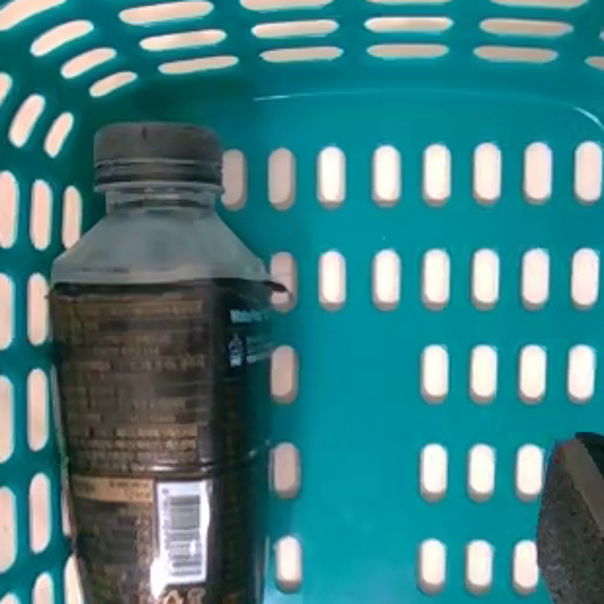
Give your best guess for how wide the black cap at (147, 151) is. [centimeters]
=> I'd put it at 1.7 cm.
